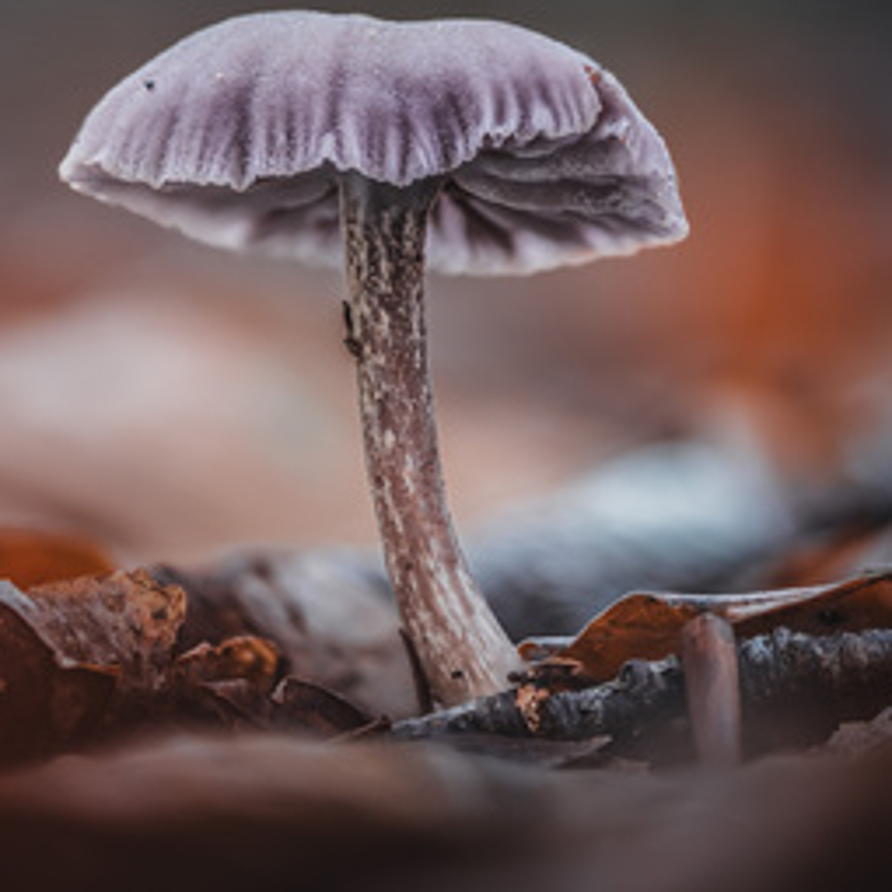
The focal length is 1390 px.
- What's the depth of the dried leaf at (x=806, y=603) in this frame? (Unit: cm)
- 8.5cm.
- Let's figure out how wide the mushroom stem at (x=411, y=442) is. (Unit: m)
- 0.005m.
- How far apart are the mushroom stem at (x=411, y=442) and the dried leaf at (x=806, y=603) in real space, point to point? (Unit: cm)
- 3.3cm.
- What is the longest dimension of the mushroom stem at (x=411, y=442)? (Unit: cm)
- 4.1cm.
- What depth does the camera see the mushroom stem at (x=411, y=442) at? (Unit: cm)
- 10.7cm.
